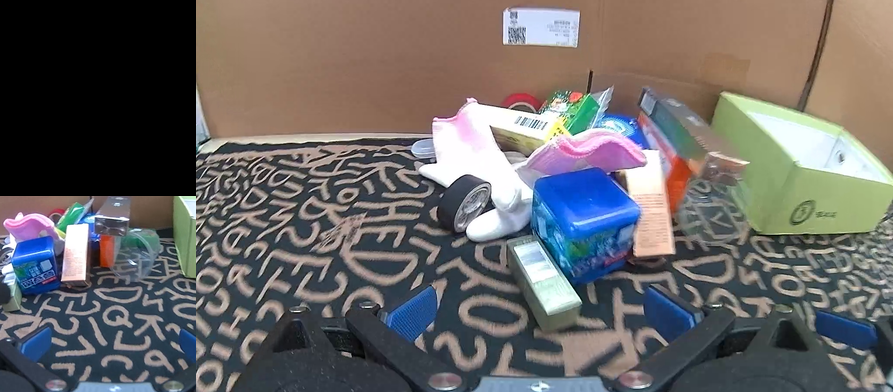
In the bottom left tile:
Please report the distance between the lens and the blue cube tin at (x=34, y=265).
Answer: About 9.4 in
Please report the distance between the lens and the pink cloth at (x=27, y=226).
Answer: About 9.8 in
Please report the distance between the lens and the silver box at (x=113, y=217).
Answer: About 8.5 in
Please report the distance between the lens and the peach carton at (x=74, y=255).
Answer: About 10.2 in
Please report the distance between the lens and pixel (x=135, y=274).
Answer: About 10.3 in
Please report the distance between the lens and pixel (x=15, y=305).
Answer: About 9.3 in
